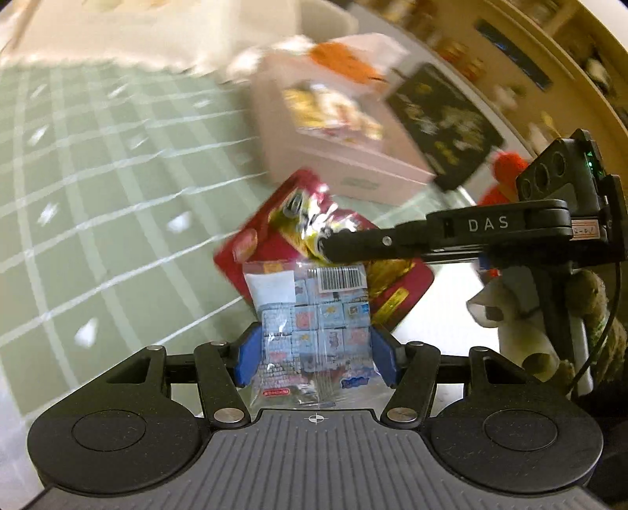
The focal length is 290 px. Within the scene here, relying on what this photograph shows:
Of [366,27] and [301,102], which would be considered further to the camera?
[366,27]

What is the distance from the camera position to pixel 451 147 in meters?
0.47

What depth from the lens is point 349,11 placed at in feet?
3.73

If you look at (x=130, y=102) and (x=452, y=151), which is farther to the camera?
(x=452, y=151)

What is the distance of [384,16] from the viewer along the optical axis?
3.510 feet

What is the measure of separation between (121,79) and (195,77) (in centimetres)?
10.5

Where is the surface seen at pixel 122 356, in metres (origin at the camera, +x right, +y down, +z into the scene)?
(-0.114, 0.058, 0.140)

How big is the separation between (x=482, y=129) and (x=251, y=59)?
1.395 ft

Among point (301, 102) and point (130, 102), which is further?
point (301, 102)

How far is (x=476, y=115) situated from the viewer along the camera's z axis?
42.9 cm

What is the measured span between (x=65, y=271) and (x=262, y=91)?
280 millimetres

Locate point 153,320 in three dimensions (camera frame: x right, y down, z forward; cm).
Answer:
(-10.1, 3.9, 16.2)

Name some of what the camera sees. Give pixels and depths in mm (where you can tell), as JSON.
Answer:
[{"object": "bench", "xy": [98, 204], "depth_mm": 175}, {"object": "red pouch", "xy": [271, 243]}, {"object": "dark printed sheet", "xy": [443, 125], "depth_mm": 472}, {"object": "pink box", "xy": [337, 156], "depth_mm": 266}]

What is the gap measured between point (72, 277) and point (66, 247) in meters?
0.02

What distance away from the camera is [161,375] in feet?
0.24

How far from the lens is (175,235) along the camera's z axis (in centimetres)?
20.0

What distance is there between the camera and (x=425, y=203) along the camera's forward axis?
431 mm

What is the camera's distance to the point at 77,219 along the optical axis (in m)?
0.16
